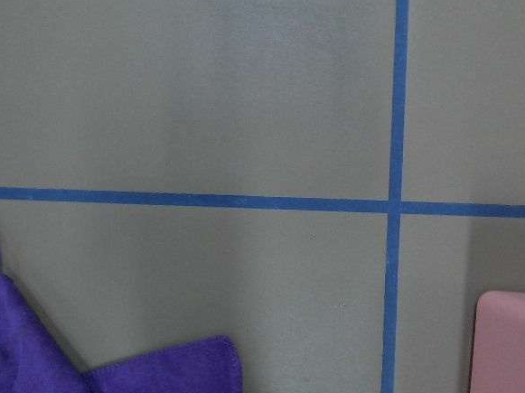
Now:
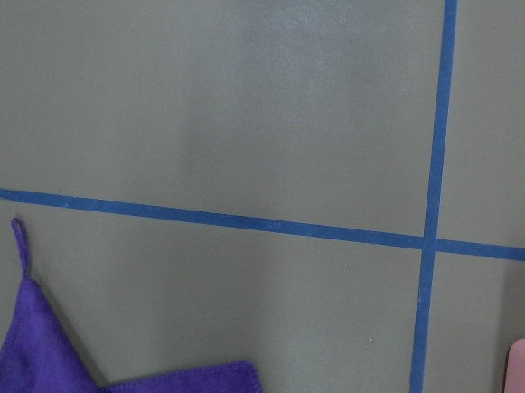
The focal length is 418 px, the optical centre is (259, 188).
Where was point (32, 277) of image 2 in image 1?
[3, 272]
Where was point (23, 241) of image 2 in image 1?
out of view
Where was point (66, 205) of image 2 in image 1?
[30, 197]
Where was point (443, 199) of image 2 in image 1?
[405, 162]
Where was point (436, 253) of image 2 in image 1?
[402, 215]
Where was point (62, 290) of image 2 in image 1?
[35, 282]
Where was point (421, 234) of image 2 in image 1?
[386, 198]
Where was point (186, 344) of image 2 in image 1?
[163, 324]
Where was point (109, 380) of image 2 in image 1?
[90, 365]
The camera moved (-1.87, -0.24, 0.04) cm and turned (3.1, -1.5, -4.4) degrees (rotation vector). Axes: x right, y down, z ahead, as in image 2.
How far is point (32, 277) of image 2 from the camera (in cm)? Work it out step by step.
Same point in image 1: (3, 272)
Lens distortion: small
Without the rotation = (3, 272) rotated by (-3.1, 1.5, 4.4) degrees = (9, 275)
Shift in x = 9 − 32 = -23 px
Pixels from centre = 9 − 259 = -250 px
Depth = (focal length × move right − pixels from centre × move ahead) ÷ shift = (418 × (-1.87) − (-250) × 0.04) ÷ (-23) = (-781.66 − (-10)) ÷ (-23) = -771.66 ÷ (-23) = 33.6 cm
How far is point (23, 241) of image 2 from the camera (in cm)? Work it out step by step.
Same point in image 1: out of view, so can't triangulate
Depth ≈ 33.1 cm
